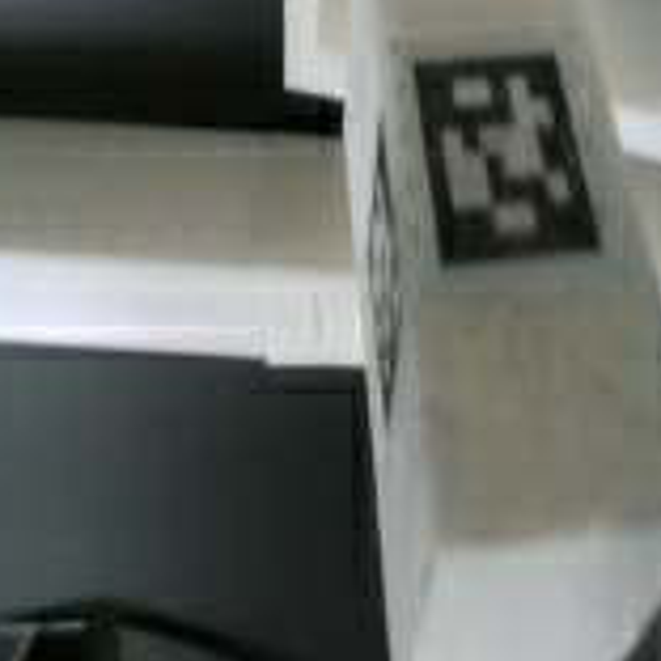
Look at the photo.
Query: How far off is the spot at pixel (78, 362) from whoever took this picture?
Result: 24.4 cm
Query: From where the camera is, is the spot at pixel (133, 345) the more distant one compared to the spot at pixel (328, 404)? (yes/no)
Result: no
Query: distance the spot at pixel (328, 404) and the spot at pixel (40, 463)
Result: 12.2 cm
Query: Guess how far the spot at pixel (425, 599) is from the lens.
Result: 7.3 cm
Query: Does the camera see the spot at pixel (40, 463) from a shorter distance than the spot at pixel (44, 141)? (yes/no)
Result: no
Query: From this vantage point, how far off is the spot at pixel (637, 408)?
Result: 7.3 cm
